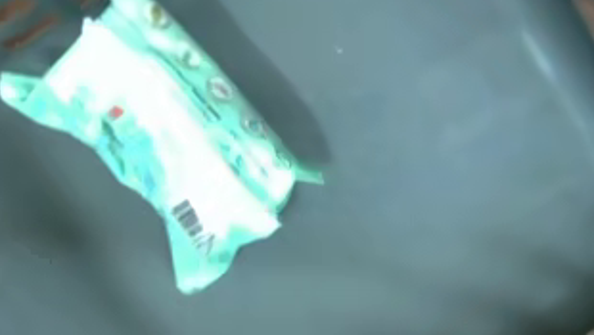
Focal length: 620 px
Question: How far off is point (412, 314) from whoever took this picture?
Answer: 282 mm

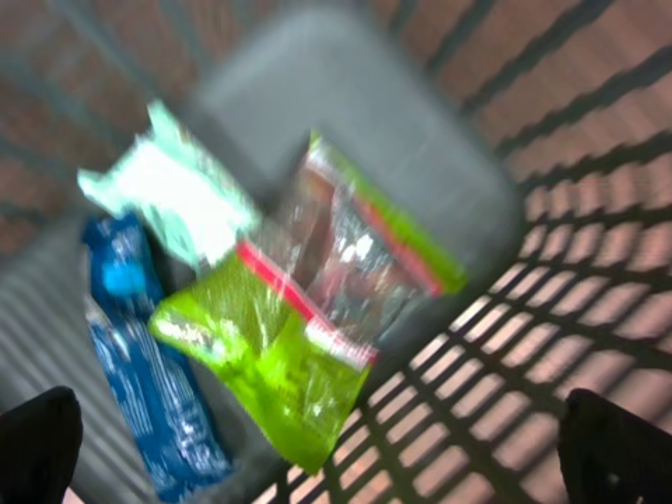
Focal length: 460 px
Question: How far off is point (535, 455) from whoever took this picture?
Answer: 175 mm

